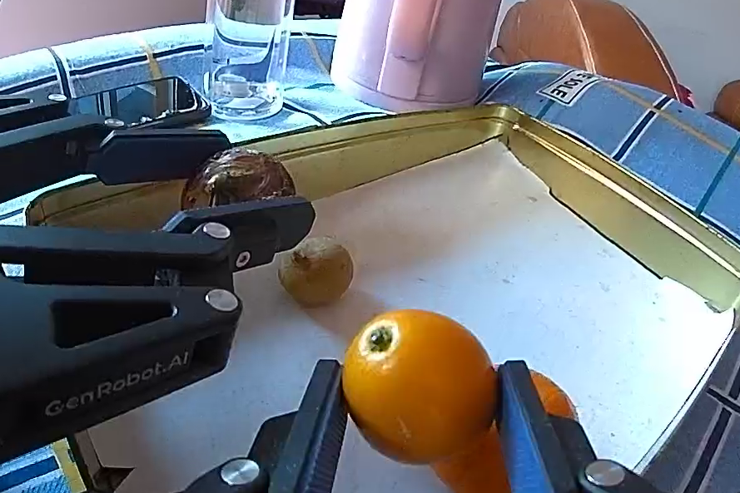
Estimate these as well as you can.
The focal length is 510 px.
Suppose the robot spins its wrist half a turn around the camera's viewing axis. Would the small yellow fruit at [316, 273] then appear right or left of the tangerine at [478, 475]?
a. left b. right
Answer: b
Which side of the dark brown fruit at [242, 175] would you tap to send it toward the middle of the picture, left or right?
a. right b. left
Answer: b
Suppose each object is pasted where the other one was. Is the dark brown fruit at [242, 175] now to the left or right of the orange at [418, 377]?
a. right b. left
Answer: a
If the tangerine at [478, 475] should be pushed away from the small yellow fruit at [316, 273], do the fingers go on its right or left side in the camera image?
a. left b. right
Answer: a
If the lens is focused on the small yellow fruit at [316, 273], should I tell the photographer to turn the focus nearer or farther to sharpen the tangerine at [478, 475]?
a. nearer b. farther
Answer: a
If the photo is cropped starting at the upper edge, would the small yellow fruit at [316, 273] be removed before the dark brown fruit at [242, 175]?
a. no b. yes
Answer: a
